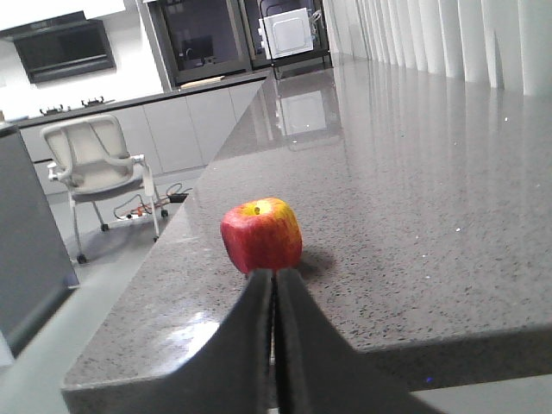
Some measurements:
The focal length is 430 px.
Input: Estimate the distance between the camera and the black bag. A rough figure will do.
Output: No black bag in this image.
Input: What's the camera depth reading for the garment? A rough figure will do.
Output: Garment not found.
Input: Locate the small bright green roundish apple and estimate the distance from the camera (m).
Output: Small bright green roundish apple not visible.
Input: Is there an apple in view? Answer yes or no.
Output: Yes.
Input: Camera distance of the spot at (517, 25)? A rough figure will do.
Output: 0.84 meters.
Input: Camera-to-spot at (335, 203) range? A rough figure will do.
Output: 0.50 meters.
